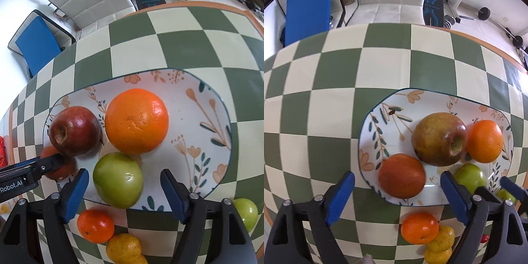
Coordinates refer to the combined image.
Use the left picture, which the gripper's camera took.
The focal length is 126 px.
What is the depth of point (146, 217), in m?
0.154
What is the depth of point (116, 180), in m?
0.106
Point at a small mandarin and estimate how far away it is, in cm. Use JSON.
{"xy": [95, 226], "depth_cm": 14.2}
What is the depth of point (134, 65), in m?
0.156
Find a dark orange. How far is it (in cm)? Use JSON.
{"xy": [62, 171], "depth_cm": 15.4}
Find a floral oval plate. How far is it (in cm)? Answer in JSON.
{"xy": [196, 121], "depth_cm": 12.0}
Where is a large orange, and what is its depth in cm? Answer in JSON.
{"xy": [137, 120], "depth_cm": 9.9}
